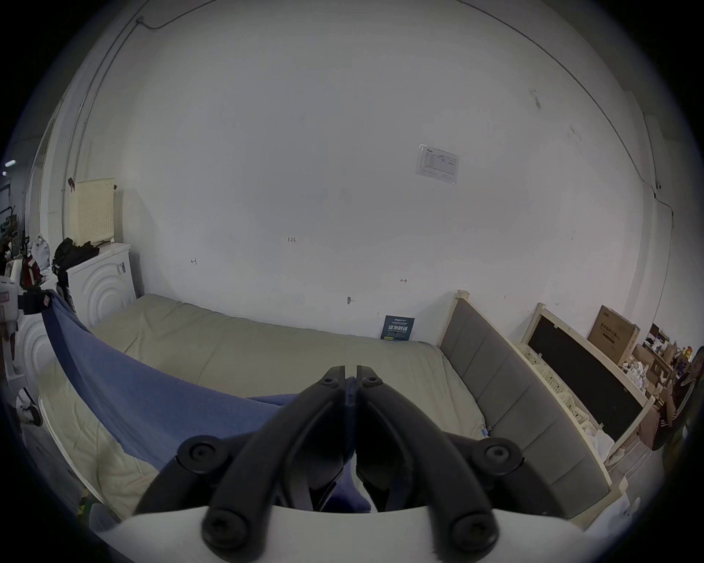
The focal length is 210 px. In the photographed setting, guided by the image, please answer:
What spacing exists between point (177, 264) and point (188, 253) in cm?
14.1

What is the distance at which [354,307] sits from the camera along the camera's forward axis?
1.138m

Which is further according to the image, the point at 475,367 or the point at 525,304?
the point at 525,304

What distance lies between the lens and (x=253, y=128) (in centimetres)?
80.8

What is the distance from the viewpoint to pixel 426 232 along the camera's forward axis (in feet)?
3.314

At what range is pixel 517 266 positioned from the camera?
3.527 feet

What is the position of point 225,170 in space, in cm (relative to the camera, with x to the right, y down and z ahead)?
(-67.8, -59.6, 87.4)

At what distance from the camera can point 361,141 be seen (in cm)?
85.9

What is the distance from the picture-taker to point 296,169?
0.898 m

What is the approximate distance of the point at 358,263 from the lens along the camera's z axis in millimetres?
1059

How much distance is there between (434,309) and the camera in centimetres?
115.3

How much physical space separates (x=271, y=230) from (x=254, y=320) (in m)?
0.550

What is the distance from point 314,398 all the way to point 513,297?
1.551 m

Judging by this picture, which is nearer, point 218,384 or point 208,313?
point 218,384

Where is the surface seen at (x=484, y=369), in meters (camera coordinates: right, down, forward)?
(0.534, 0.354, 0.681)

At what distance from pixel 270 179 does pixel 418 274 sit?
91.4 cm

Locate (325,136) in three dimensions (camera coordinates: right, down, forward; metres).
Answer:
(-0.128, -0.706, 0.846)

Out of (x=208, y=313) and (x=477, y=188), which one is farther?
(x=208, y=313)

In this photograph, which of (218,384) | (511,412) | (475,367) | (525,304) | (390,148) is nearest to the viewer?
(511,412)

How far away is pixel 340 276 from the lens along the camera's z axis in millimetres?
1078

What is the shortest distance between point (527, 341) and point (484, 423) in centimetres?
115.2

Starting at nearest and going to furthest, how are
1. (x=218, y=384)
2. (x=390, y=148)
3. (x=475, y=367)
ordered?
(x=218, y=384) → (x=475, y=367) → (x=390, y=148)

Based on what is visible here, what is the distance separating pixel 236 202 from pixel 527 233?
1.732 meters
